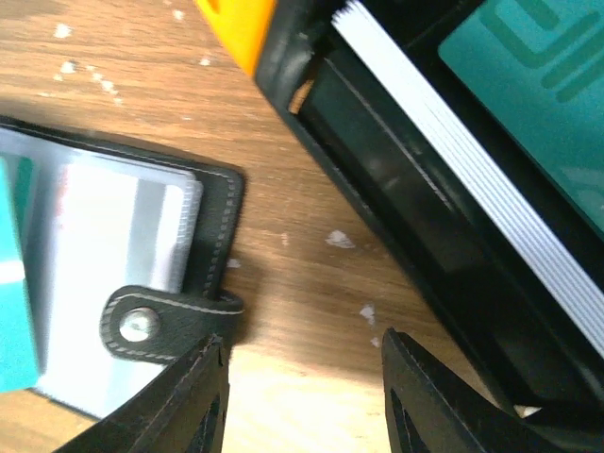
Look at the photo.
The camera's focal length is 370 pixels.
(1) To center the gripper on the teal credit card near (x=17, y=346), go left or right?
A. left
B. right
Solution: A.
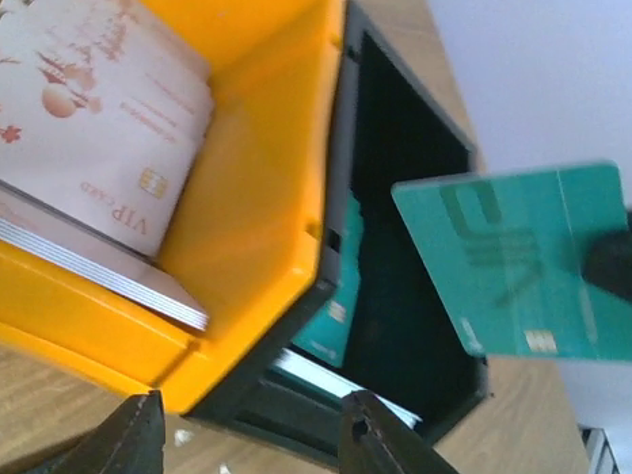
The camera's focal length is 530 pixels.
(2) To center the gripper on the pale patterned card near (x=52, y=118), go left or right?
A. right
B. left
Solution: B.
